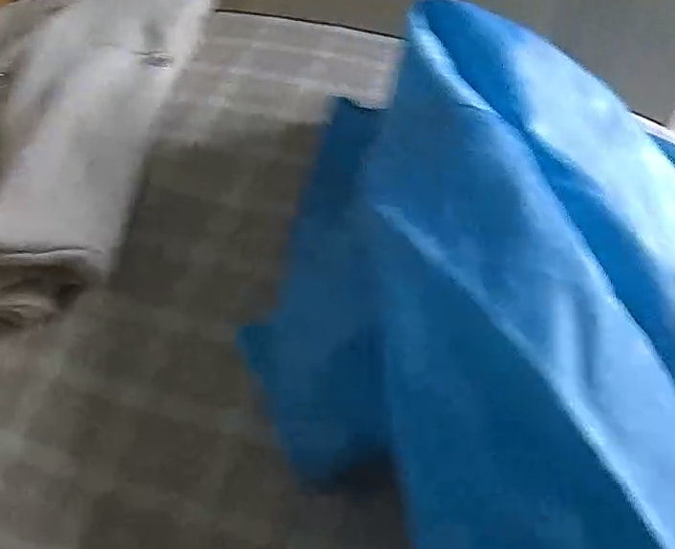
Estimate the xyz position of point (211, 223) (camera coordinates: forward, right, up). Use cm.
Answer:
(28.9, -6.2, 2.7)

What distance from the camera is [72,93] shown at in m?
0.299

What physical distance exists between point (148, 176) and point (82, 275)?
0.074 m

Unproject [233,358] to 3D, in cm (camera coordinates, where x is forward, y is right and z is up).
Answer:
(24.3, -4.4, -3.4)

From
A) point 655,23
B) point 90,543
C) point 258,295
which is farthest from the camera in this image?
point 655,23

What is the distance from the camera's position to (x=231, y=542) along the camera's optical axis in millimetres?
196

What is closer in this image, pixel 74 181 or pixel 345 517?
pixel 345 517

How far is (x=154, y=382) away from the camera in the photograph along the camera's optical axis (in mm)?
234

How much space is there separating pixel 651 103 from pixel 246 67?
0.954 feet

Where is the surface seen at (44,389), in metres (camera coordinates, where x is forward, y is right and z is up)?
(0.229, -0.128, -0.043)

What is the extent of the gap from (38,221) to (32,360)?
62 mm

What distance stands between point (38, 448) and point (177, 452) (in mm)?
61

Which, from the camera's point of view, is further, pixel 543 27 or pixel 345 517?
pixel 543 27

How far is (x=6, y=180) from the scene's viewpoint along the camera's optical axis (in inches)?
9.75

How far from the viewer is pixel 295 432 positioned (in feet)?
0.708

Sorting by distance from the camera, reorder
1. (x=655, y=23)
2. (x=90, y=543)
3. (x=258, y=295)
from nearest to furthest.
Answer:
1. (x=90, y=543)
2. (x=258, y=295)
3. (x=655, y=23)

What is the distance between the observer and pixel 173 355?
9.55 inches

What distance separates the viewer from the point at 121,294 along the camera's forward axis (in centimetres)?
26.1

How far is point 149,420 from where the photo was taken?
224 millimetres

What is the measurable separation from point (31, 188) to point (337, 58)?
22.6cm

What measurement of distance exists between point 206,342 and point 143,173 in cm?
12.0

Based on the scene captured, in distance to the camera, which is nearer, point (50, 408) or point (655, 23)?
point (50, 408)

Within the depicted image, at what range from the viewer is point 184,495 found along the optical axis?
20.5cm
